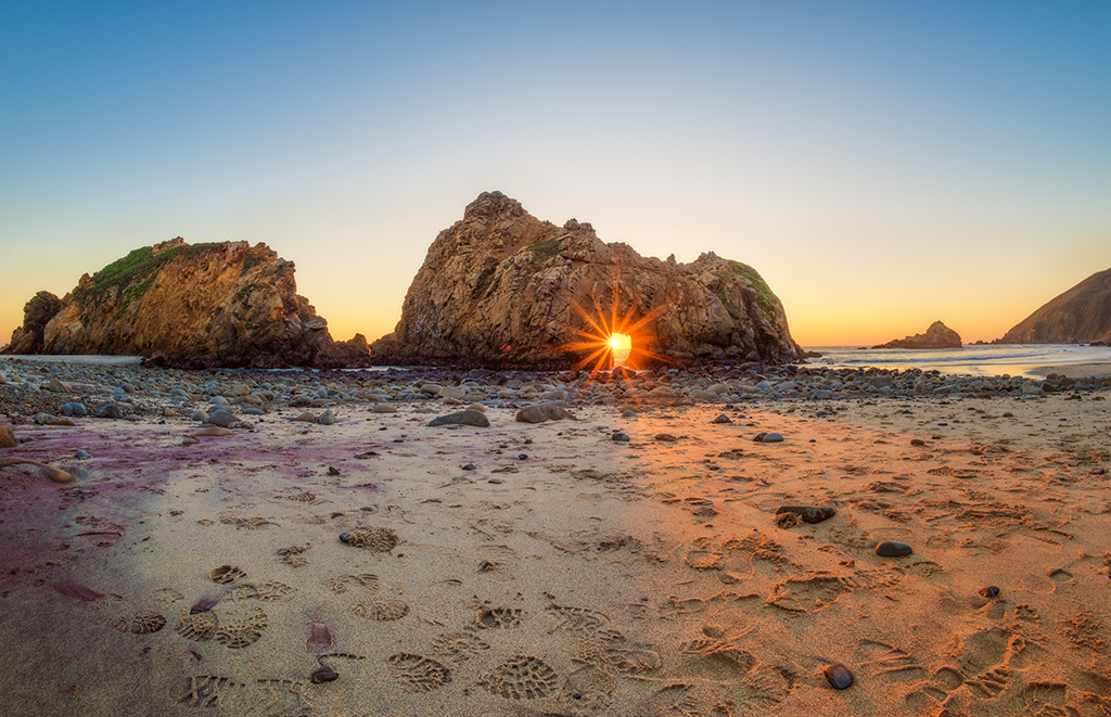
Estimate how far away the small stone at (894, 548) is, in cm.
263.1
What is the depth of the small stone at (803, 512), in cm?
318.8
